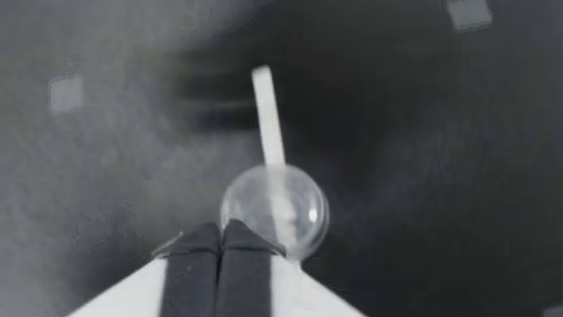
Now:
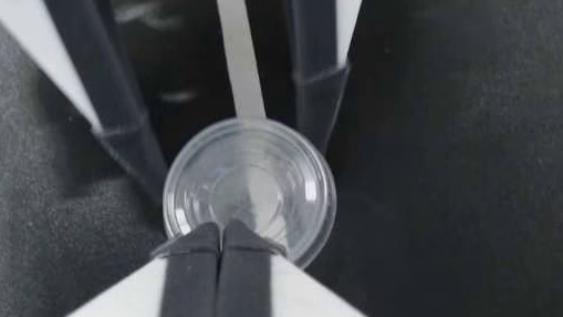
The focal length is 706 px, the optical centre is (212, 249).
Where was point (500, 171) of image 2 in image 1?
[436, 206]
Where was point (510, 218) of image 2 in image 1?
[441, 236]
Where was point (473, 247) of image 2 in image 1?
[417, 253]
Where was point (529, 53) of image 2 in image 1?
[456, 135]
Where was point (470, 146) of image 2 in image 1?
[417, 191]
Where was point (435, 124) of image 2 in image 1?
[395, 177]
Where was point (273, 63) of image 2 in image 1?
[291, 137]
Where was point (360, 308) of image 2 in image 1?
[343, 290]
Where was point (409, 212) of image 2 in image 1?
[377, 231]
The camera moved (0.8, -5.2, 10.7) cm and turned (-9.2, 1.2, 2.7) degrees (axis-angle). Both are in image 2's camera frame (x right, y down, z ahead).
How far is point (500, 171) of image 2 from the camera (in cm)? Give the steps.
In image 1: (436, 206)
Lens distortion: small
Corrected for the turn = (436, 206) rotated by (9.2, -1.2, -2.7) degrees = (420, 80)
Disparity in y = 80 - 171 = -91 px
Pixels from centre = 80 - 249 = -169 px
Depth = (focal length × move down - pixels from centre × move ahead) / disparity = (706 × (-5.2) - (-169) × 10.7) / (-91) = (-3671.2 - (-1808.3)) / (-91) = -1862.9 / (-91) = 20.5 cm
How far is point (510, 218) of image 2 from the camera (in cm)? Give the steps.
In image 1: (441, 236)
Lens distortion: small
Corrected for the turn = (441, 236) rotated by (9.2, -1.2, -2.7) degrees = (425, 111)
Disparity in y = 111 - 218 = -107 px
Pixels from centre = 111 - 249 = -138 px
Depth = (focal length × move down - pixels from centre × move ahead) / disparity = (706 × (-5.2) - (-138) × 10.7) / (-107) = (-3671.2 - (-1476.6)) / (-107) = -2194.6 / (-107) = 20.5 cm
